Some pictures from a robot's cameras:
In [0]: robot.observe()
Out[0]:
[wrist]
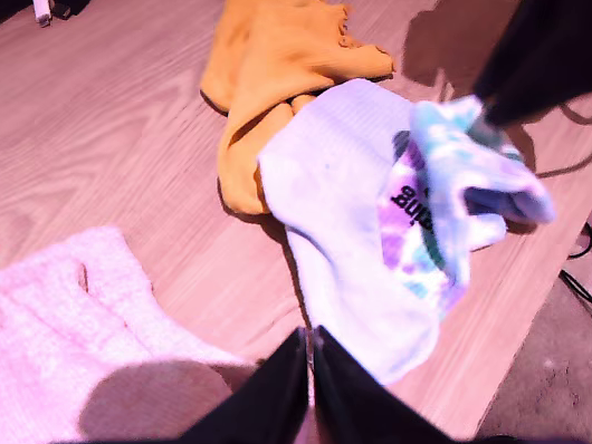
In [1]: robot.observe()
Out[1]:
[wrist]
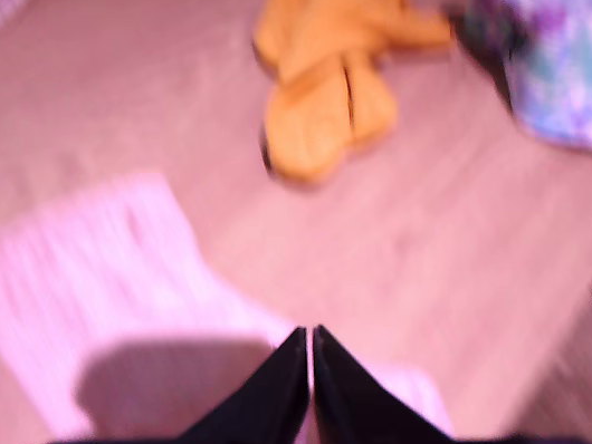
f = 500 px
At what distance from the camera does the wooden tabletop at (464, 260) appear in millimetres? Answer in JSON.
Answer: {"estimate_mm": 293}
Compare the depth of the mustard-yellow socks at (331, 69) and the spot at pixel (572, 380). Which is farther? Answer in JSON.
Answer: {"estimate": "mustard-yellow socks at (331, 69)"}
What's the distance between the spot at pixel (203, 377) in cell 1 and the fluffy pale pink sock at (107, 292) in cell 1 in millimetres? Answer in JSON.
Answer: {"estimate_mm": 63}
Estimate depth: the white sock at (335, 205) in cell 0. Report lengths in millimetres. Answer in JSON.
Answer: {"estimate_mm": 280}
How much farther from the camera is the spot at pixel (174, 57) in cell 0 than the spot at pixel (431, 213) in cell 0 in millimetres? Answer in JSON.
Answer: {"estimate_mm": 124}
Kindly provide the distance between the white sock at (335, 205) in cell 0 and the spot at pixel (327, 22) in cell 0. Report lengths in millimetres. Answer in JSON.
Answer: {"estimate_mm": 170}
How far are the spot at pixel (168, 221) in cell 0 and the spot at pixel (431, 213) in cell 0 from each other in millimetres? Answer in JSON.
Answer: {"estimate_mm": 157}
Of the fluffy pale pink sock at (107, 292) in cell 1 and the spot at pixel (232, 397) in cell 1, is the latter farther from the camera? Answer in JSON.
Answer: {"estimate": false}
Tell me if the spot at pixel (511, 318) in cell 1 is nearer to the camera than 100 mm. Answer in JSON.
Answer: {"estimate": false}
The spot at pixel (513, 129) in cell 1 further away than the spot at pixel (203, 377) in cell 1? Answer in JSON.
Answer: {"estimate": true}
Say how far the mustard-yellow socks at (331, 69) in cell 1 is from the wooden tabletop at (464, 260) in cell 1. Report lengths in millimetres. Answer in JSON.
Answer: {"estimate_mm": 139}
